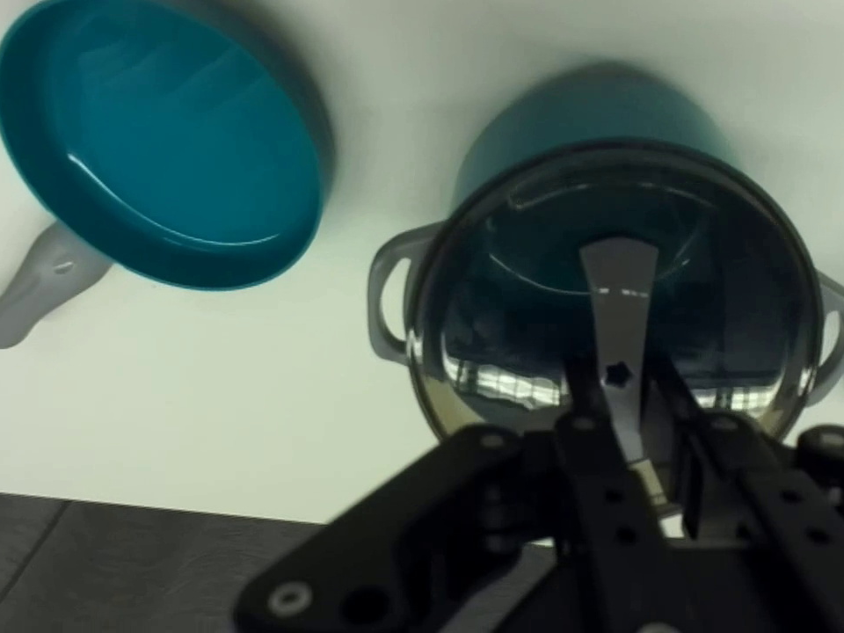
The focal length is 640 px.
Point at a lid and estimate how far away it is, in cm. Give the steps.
Pixel: (623, 216)
Endpoints: (412, 287), (817, 289)
Size in the image = √((817 - 412)² + (289 - 287)²) = 405 px
Actual size ≈ 10.5 cm
Distance = focal length · actual size / size in the image = 640 · 10.5 / 405 = 16.6 cm
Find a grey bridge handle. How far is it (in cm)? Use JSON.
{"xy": [64, 266], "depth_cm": 27.0}
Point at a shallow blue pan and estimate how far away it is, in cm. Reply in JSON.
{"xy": [162, 121], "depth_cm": 24.7}
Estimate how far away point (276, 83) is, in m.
0.213
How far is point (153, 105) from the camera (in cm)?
24.3
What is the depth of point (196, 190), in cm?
26.6
